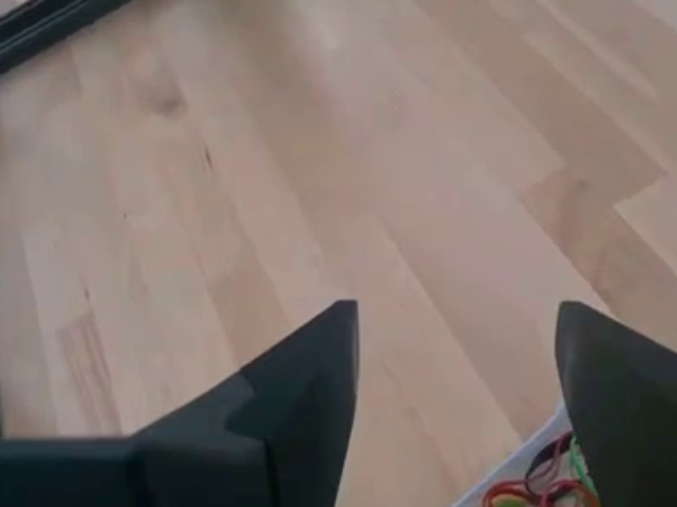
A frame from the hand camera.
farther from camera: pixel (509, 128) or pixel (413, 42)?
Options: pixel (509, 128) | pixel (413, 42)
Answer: pixel (413, 42)
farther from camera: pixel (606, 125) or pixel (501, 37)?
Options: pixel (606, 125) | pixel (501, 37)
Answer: pixel (501, 37)
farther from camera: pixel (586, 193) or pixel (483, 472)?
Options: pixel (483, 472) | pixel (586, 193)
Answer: pixel (586, 193)
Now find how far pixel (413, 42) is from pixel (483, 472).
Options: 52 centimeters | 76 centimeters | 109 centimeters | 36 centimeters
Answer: 36 centimeters
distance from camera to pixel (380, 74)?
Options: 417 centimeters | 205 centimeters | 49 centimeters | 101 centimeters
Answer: 49 centimeters
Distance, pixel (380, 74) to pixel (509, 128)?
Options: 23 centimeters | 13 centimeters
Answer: 13 centimeters
